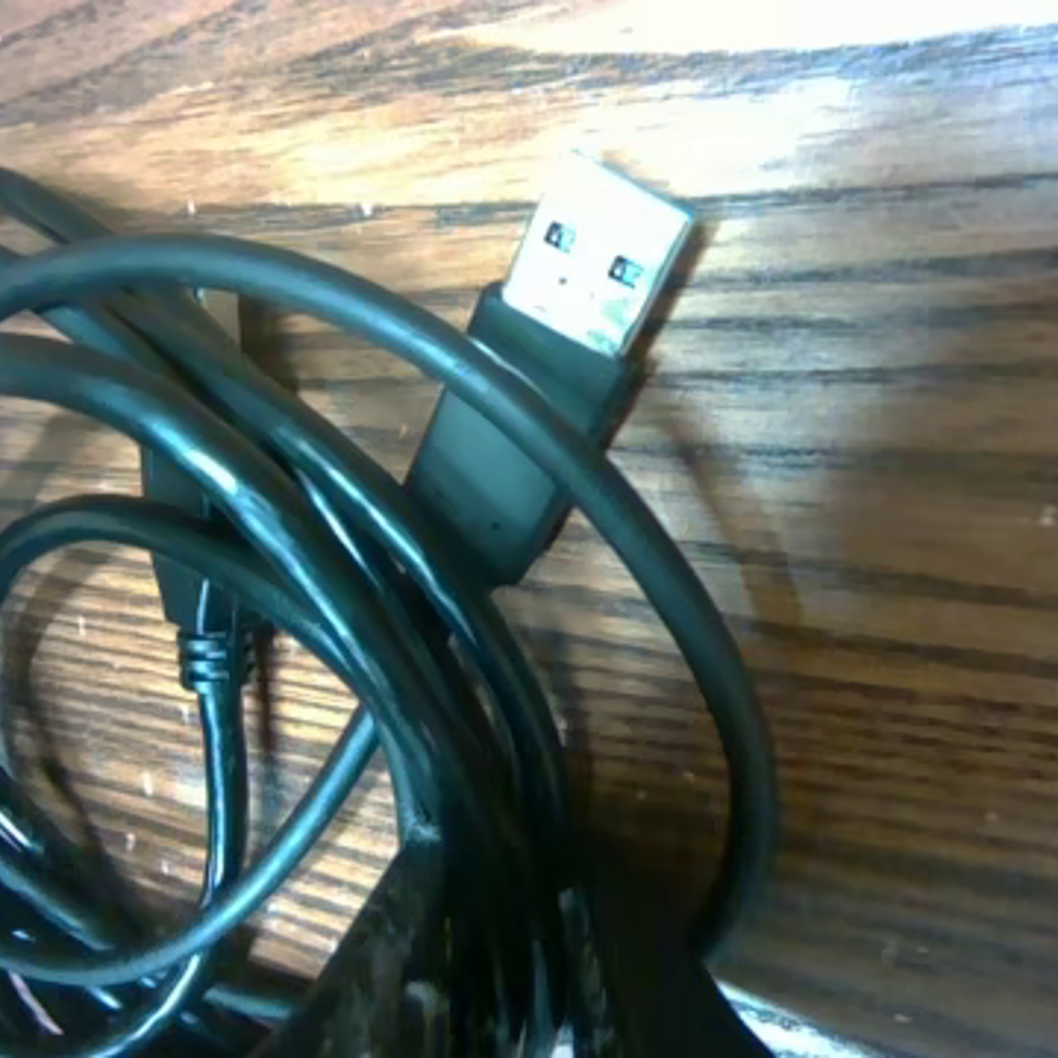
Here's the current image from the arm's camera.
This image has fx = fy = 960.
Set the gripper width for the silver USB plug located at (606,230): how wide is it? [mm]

13 mm

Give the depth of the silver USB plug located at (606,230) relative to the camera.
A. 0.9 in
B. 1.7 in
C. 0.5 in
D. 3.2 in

D.

